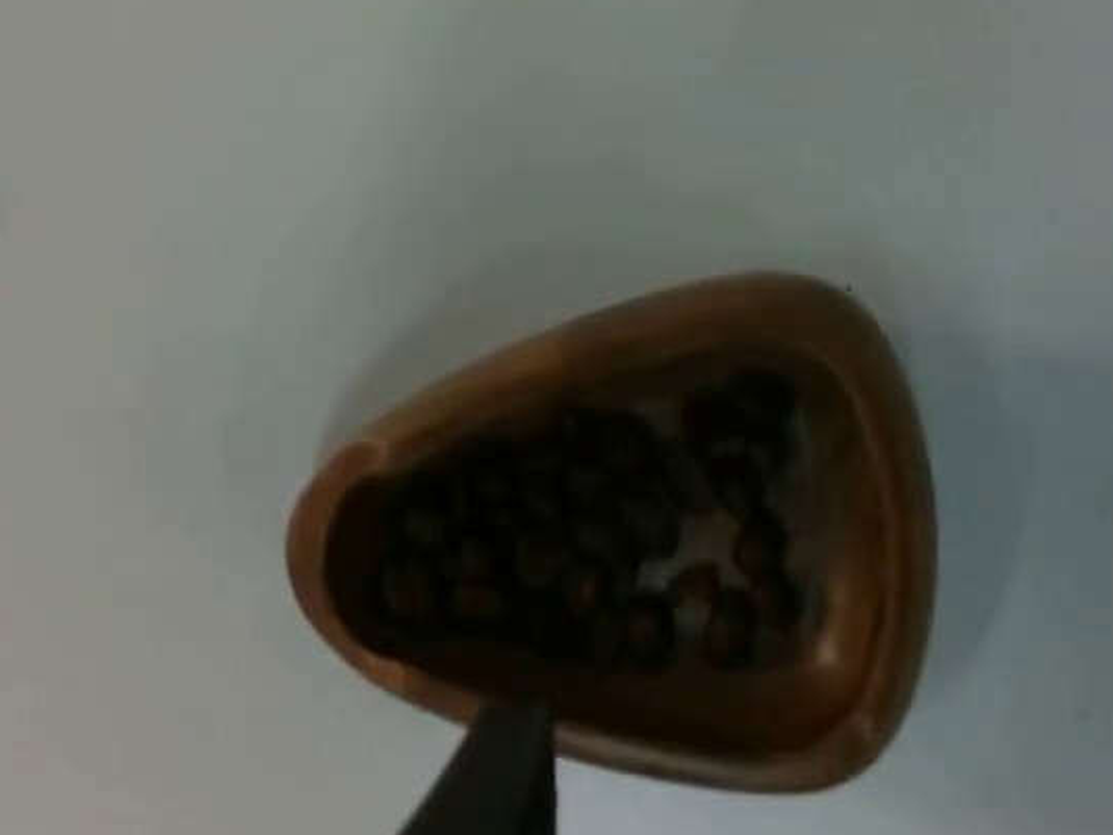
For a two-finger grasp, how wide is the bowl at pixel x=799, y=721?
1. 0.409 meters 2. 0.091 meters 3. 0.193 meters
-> 2
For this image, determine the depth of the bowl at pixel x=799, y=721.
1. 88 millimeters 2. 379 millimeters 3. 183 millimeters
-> 3
